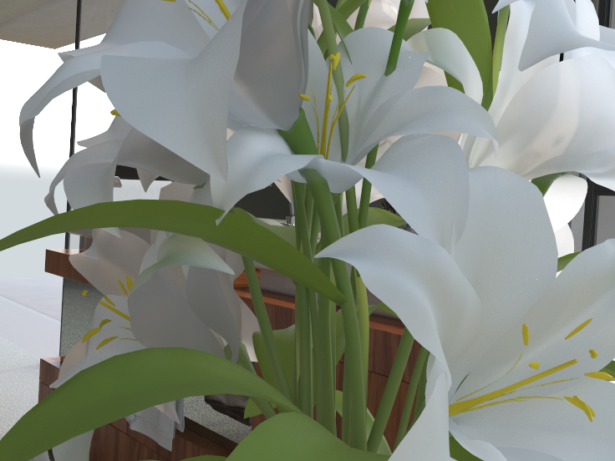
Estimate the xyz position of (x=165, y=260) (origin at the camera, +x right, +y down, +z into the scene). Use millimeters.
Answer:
(-68, 15, 356)

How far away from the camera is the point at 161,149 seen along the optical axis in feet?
1.38

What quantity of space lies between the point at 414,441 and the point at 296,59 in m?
0.17

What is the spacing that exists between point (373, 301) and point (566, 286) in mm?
1216

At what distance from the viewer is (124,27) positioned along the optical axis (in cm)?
40

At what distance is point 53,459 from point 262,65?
8.44 ft

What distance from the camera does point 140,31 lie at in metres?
0.39

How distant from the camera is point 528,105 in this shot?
0.39 metres

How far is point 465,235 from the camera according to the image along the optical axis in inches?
13.3

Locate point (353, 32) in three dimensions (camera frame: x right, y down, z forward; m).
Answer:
(0.03, -0.11, 0.42)

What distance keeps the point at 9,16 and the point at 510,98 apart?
6530 millimetres

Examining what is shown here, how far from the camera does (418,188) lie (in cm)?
33

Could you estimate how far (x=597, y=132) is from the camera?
15.1 inches

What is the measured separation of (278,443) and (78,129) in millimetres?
6320

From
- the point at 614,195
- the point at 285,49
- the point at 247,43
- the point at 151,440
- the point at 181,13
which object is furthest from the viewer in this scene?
the point at 151,440

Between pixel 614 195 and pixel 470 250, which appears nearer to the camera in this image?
pixel 470 250

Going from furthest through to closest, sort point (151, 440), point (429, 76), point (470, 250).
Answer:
1. point (151, 440)
2. point (429, 76)
3. point (470, 250)

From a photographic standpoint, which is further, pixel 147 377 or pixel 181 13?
pixel 181 13

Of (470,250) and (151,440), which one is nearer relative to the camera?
(470,250)

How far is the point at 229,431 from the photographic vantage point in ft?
6.11

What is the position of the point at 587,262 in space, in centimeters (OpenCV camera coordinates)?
(13, 2, 35)

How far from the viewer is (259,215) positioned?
8.20 ft

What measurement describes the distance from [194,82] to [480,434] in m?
0.22
